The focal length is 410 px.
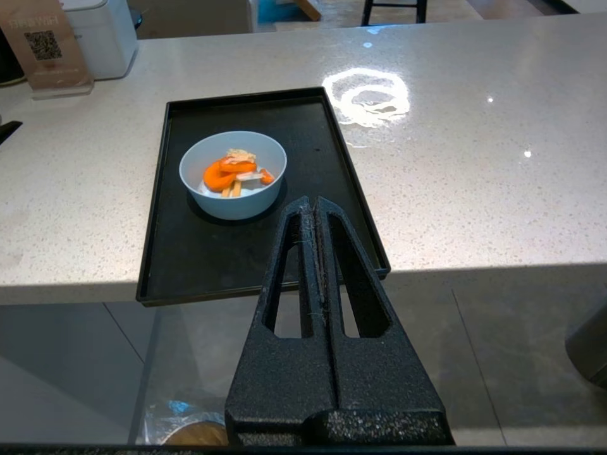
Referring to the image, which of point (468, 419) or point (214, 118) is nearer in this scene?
point (214, 118)

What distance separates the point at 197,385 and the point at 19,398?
613 mm

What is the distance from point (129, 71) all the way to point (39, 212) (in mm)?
358

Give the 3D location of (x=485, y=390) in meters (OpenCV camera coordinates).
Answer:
(0.507, 0.458, 1.168)

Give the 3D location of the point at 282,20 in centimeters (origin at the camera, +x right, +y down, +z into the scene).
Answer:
(-15.4, -146.9, 291.4)

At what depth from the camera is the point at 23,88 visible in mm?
695

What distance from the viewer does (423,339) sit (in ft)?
4.166

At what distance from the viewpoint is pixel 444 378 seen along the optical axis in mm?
1189

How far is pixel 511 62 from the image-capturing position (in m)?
0.742

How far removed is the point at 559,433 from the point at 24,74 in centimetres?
148.1

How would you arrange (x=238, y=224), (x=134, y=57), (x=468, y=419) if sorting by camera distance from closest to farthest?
(x=238, y=224)
(x=134, y=57)
(x=468, y=419)

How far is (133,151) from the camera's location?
1.871 feet

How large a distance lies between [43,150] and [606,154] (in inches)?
30.76

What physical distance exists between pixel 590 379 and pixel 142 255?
1311 mm

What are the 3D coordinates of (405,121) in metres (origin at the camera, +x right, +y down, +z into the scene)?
(0.150, -0.157, 0.620)

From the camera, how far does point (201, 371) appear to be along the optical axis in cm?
118.9

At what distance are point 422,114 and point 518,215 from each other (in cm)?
22.5

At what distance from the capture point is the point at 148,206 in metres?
0.495

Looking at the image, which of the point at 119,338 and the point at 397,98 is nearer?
the point at 397,98

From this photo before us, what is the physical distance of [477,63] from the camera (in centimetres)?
74.0

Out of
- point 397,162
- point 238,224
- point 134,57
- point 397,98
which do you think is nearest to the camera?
point 238,224

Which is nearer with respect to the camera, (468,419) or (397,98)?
(397,98)

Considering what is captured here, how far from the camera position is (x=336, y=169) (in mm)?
530
